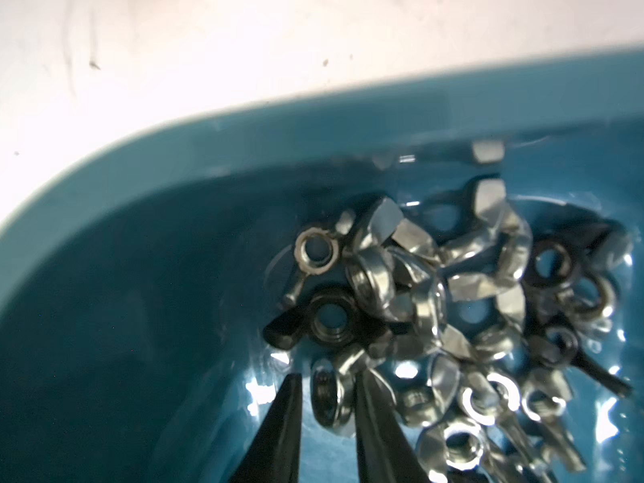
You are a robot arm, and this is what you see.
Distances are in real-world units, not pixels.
1. how far the spot at pixel (368, 211) from the spot at pixel (290, 340)
4.7 centimetres
2. Depth estimate for the spot at pixel (263, 84), please.
8.4 centimetres
3. distance from camera to the spot at pixel (519, 263)?
7.8 centimetres
4. Is the spot at pixel (582, 280) less than 5.9 centimetres from the camera? Reply YES or NO.
NO
5. What's the range from the camera to the spot at pixel (368, 211)?
8.1 centimetres
6. What's the depth to the spot at pixel (397, 429)?
6.9 centimetres
